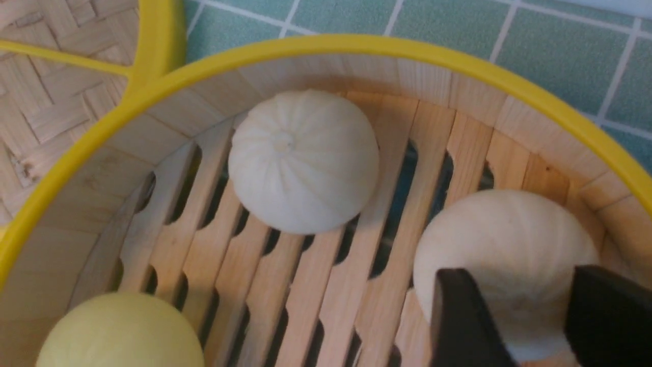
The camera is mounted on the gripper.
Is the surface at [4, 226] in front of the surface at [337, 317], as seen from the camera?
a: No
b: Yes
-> a: No
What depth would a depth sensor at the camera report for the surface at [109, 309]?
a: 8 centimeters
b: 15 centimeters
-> b: 15 centimeters
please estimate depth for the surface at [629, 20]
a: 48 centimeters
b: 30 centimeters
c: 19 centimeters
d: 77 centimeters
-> c: 19 centimeters
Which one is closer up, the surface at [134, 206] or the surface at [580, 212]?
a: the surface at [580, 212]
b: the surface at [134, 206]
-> a: the surface at [580, 212]
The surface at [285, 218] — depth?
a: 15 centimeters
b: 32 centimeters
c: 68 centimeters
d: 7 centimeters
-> a: 15 centimeters
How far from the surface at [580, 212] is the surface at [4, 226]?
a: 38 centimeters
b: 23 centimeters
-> b: 23 centimeters
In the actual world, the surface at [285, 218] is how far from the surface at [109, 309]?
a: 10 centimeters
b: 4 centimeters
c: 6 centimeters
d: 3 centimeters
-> c: 6 centimeters
